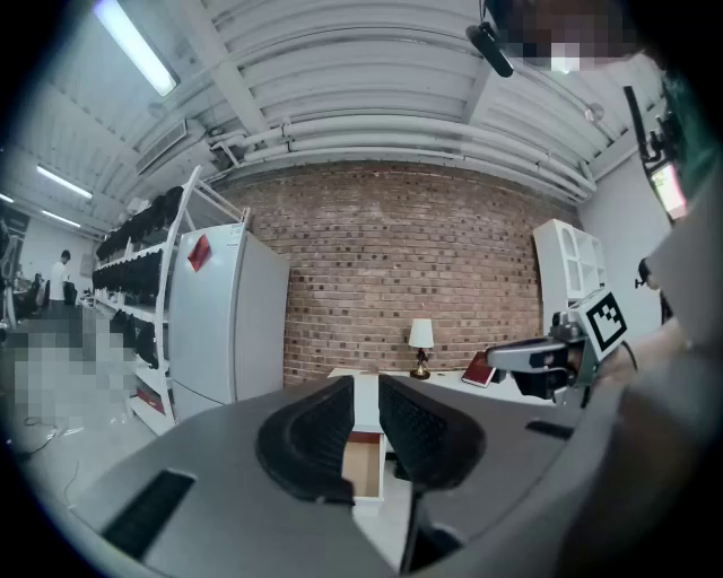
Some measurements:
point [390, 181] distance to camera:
4 ft
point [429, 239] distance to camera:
4 ft
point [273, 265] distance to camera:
3 ft
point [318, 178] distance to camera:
5 ft
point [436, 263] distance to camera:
4 ft
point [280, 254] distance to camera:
4 ft
